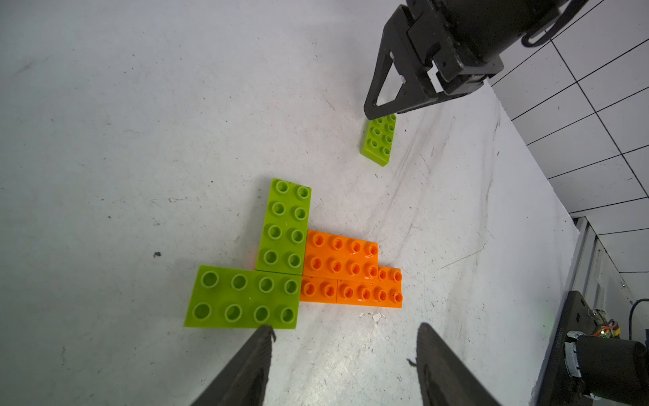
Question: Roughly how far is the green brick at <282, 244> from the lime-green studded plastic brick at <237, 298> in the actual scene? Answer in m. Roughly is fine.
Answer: 0.04 m

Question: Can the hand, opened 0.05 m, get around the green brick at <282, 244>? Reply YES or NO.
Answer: YES

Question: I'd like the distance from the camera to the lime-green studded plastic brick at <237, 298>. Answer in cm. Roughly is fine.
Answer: 14 cm

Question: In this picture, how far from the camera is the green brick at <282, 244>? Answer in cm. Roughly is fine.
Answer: 16 cm

